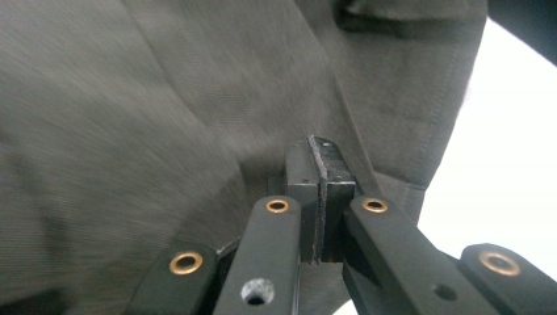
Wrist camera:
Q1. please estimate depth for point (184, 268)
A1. About 60 mm.

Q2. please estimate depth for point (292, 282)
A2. About 54 mm.

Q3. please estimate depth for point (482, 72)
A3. About 266 mm.

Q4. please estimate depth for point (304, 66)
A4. About 193 mm.

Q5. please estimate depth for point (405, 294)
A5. About 49 mm.

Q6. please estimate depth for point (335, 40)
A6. About 286 mm.

